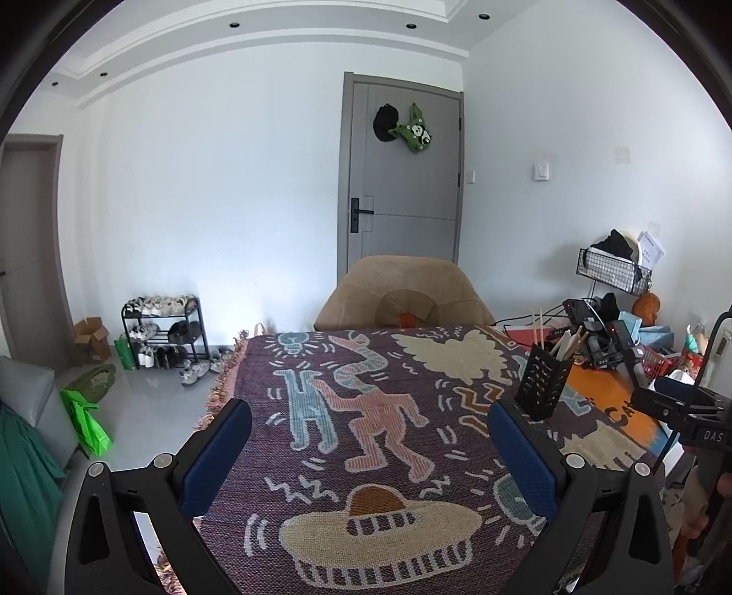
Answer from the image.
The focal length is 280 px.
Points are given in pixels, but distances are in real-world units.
Going straight from point (266, 504) to point (206, 204) covers 190 centimeters.
Looking through the camera, point (524, 202) is about 121 centimeters away.
Taking depth into account, point (472, 109) and point (524, 202) are 91 centimeters apart.
The distance from the camera to point (266, 504) is 27 centimeters.
